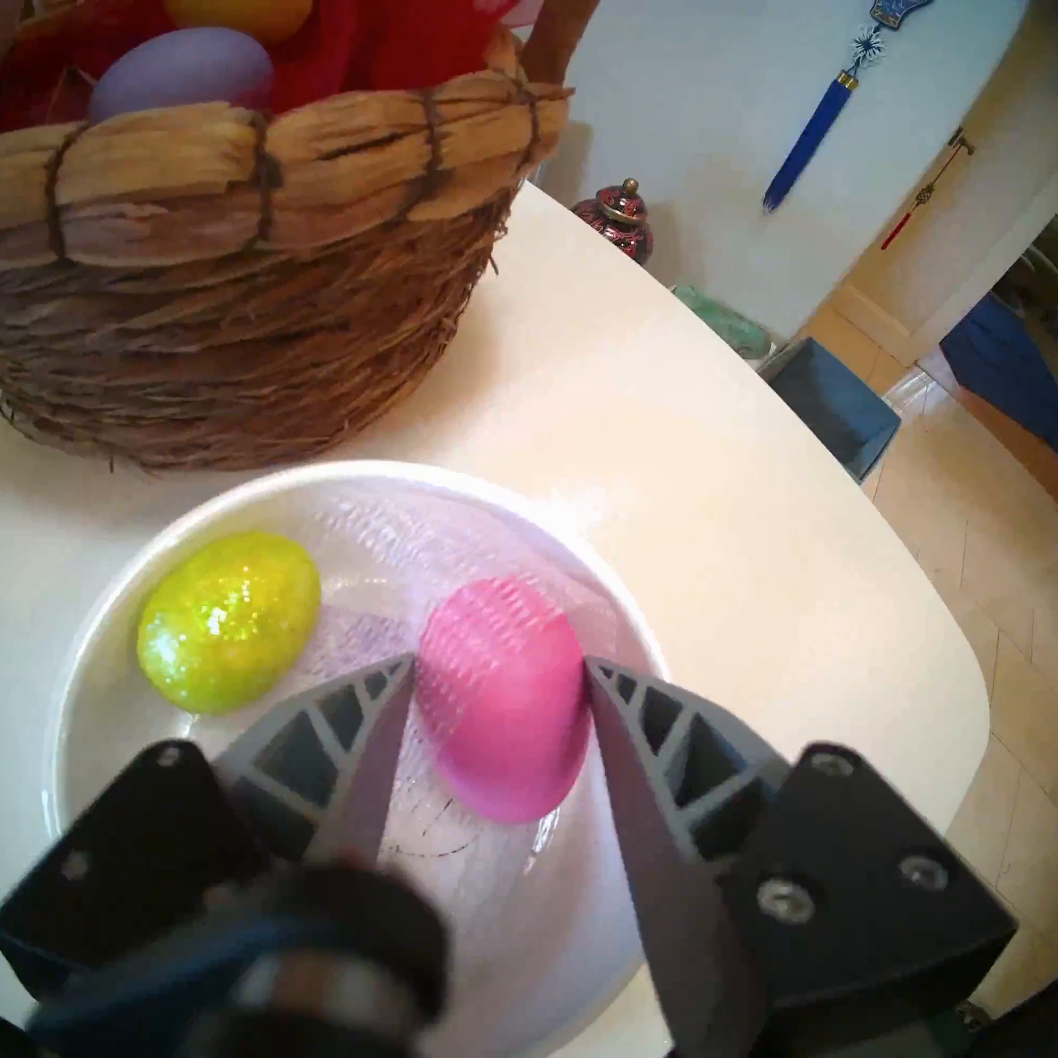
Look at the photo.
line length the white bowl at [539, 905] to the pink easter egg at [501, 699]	6.1 centimetres
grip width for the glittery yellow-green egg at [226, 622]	4.4 centimetres
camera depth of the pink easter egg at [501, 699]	11.1 centimetres
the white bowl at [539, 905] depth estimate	12.2 centimetres
